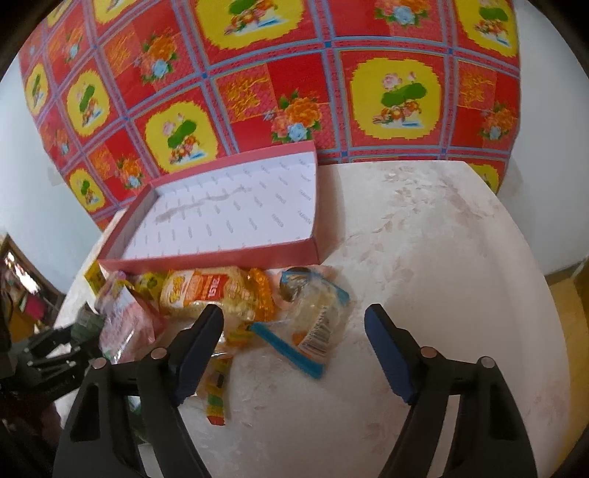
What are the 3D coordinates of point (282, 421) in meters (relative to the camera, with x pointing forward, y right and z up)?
(0.106, -0.007, -0.105)

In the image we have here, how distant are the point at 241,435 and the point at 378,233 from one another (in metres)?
0.188

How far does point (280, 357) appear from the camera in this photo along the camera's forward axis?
13.5 cm

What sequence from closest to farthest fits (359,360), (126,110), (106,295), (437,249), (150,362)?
(150,362) → (359,360) → (437,249) → (106,295) → (126,110)

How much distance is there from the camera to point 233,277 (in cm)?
16.5

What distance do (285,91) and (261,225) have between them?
6.44 inches

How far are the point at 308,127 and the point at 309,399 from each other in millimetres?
280

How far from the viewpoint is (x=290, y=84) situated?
213 millimetres

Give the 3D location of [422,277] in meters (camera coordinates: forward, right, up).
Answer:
(0.148, 0.095, -0.023)

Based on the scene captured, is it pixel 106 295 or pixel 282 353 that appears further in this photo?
pixel 106 295

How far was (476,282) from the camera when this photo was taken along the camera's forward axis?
0.130 m

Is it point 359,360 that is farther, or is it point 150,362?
point 359,360

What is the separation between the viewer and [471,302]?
0.400 feet

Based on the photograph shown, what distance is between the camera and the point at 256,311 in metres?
0.151

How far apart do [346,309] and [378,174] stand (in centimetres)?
17.2

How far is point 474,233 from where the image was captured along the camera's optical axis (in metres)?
0.156

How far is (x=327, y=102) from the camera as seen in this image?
22.8cm

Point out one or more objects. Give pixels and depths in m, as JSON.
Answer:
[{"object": "round table", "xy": [442, 257], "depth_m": 0.153}, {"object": "orange-yellow packet", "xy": [206, 291], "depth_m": 0.157}, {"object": "rainbow candy strip", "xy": [217, 397], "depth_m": 0.115}]
